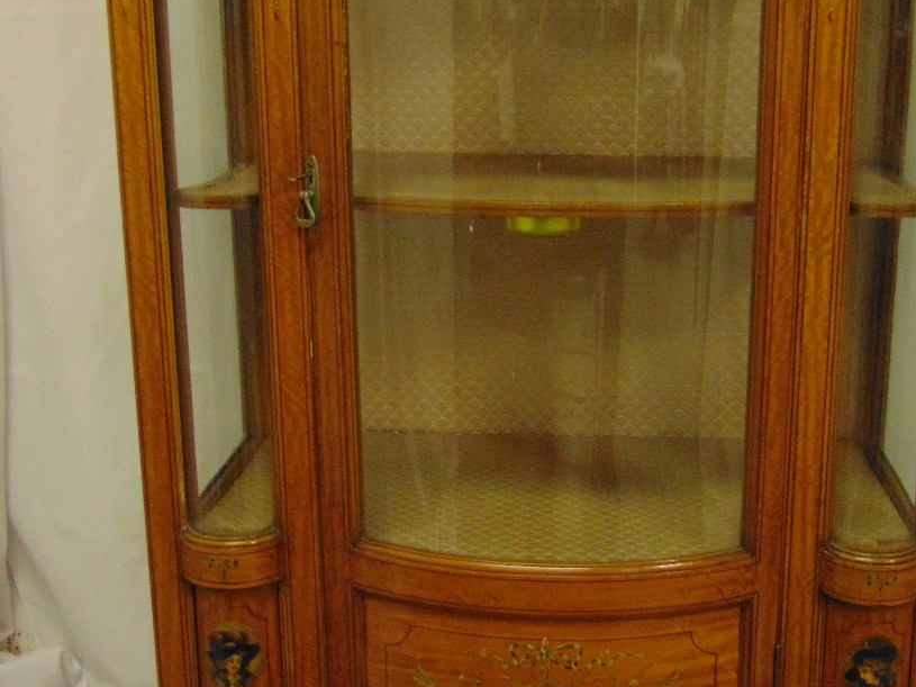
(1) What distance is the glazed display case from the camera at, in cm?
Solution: 229 cm
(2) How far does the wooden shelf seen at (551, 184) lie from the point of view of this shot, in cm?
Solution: 229 cm
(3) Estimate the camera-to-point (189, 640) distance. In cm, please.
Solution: 239 cm
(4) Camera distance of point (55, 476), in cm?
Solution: 295 cm
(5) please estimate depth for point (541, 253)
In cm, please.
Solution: 231 cm
